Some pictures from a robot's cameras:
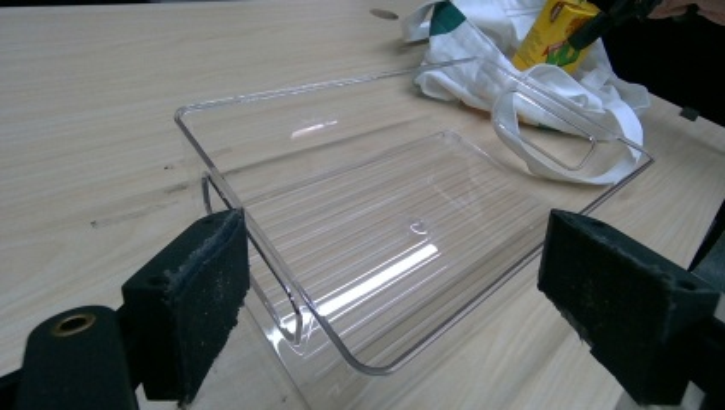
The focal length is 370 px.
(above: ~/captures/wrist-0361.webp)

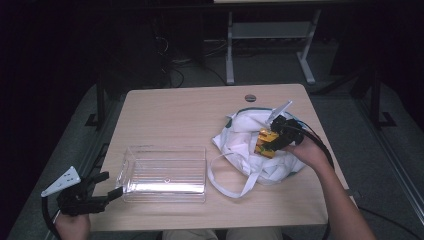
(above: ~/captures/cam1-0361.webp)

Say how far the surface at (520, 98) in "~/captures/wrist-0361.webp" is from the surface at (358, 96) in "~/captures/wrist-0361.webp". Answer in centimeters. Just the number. 16.9
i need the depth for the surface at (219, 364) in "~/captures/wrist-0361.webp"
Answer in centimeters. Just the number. 17.8
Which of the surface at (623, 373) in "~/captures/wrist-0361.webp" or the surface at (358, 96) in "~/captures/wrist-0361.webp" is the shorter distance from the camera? surface at (623, 373) in "~/captures/wrist-0361.webp"
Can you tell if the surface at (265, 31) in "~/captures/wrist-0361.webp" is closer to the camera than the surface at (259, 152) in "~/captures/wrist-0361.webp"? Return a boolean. False
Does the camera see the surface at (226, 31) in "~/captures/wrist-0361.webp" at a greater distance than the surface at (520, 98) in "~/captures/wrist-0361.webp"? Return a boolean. True
